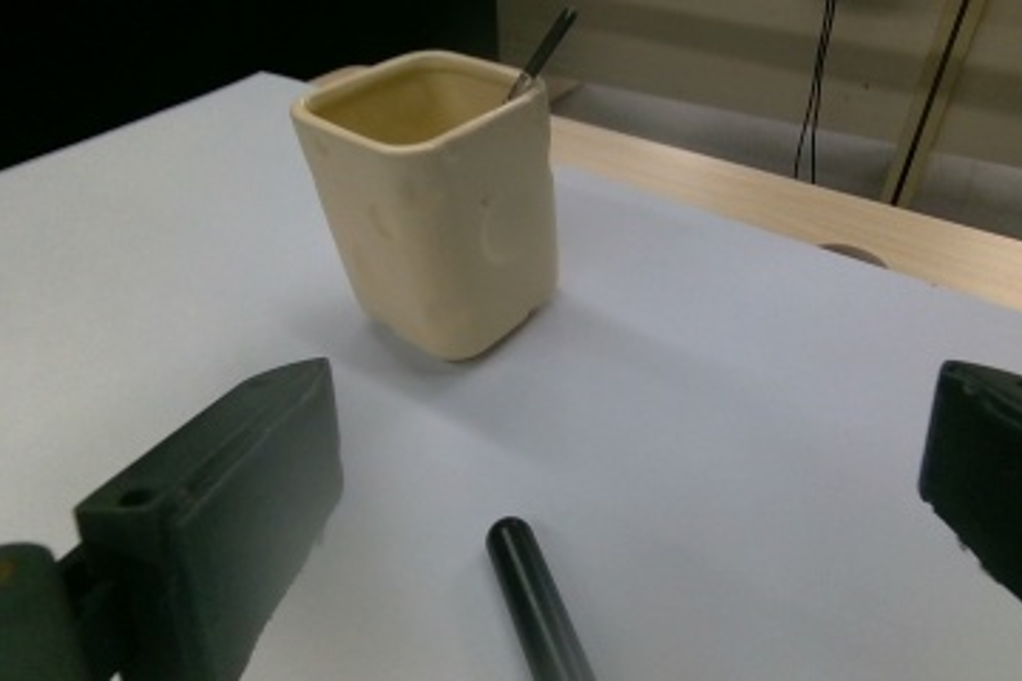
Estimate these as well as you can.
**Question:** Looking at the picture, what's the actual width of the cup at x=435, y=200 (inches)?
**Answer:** 3.9 inches

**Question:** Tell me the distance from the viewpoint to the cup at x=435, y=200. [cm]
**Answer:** 22.2 centimetres

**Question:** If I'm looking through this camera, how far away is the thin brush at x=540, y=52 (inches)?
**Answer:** 9.2 inches

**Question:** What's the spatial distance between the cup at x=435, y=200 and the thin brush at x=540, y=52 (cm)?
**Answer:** 7.1 centimetres

